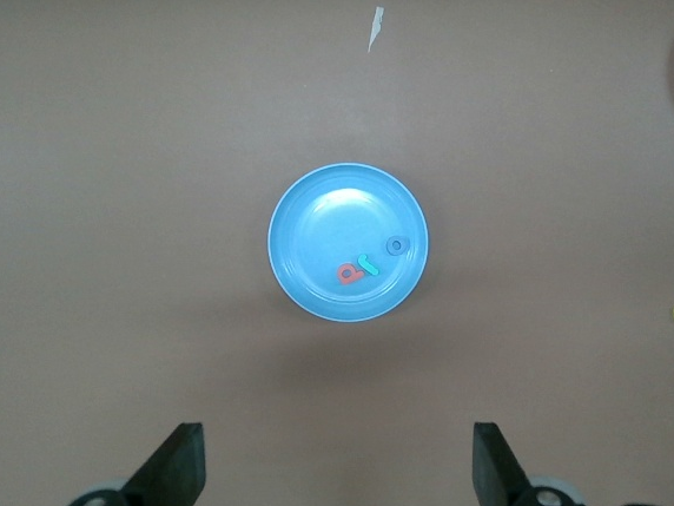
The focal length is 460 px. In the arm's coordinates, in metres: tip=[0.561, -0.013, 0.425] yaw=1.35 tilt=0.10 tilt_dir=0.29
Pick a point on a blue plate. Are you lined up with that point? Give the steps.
Blue plate: pixel (348, 230)
Where the gripper would land: (344, 251)
Error right in the picture ≈ 0.005 m
Error up in the picture ≈ 0.027 m
Picture right, in the arm's axes = (cos(yaw), sin(yaw)) = (cos(1.35), sin(1.35)) = (0.219, 0.976)
Picture up, in the arm's axes = (-sin(yaw), cos(yaw)) = (-0.976, 0.219)
Move = error right × picture right + error up × picture up = 0.005 × (0.219, 0.976) + 0.027 × (-0.976, 0.219) = (-0.025, 0.011) m
Goal = tip + move = (0.561, -0.013) + (-0.025, 0.011) = (0.536, -0.002) m
Length of the move = √((-0.025)² + 0.011²) = 0.027 m
Lined up (within 0.02 m)? 0.027 ≥ 0.02, so no
